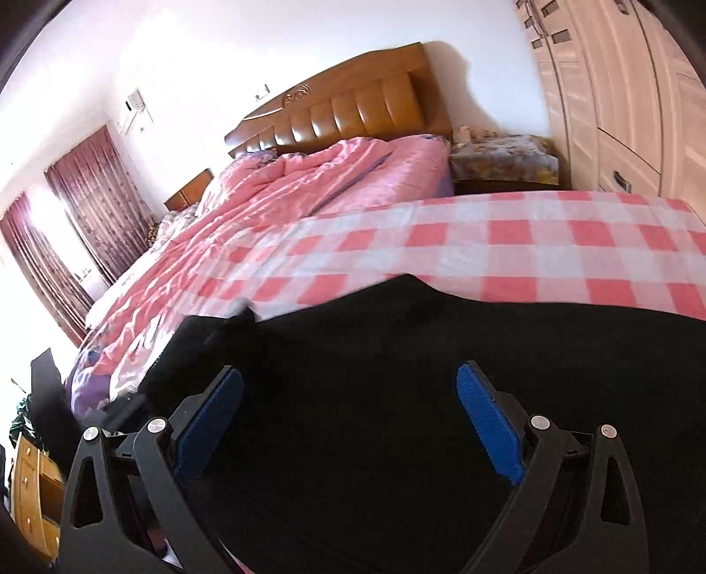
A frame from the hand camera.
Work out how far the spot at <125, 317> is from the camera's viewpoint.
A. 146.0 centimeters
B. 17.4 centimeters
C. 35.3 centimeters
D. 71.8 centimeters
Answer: D. 71.8 centimeters
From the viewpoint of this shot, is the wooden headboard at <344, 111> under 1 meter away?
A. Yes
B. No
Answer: B. No
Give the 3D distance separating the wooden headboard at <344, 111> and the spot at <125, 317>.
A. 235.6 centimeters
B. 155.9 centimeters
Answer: B. 155.9 centimeters
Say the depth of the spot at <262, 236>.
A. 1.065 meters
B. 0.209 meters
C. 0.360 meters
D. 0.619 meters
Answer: D. 0.619 meters
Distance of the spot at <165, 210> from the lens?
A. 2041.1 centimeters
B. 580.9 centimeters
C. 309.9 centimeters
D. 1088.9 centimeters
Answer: C. 309.9 centimeters
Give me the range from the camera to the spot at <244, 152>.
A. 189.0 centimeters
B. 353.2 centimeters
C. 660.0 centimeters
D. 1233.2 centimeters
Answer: A. 189.0 centimeters
